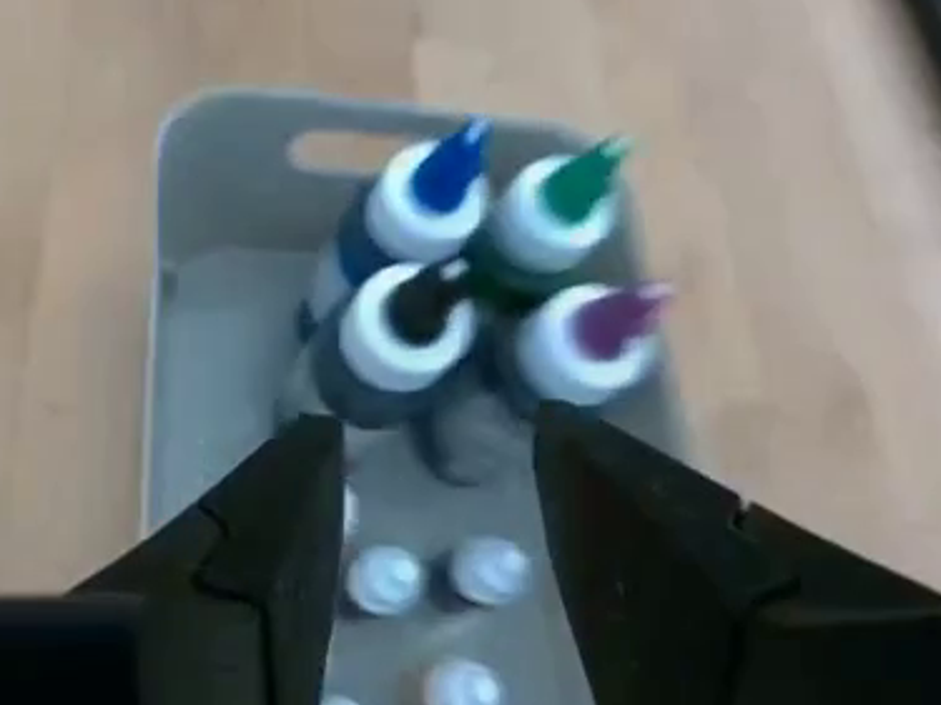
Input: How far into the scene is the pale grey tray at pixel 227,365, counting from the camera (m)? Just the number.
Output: 0.270
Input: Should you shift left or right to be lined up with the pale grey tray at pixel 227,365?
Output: left
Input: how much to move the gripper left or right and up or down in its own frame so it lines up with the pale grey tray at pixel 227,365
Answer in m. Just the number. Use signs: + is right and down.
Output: (-0.056, 0.061)
